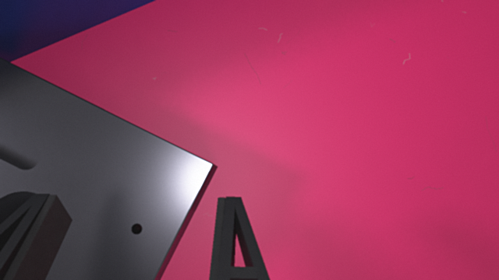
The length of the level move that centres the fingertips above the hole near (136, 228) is 0.5 inches.
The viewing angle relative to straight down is 7°.
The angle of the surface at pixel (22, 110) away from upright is 90°.
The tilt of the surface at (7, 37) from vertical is 0°.
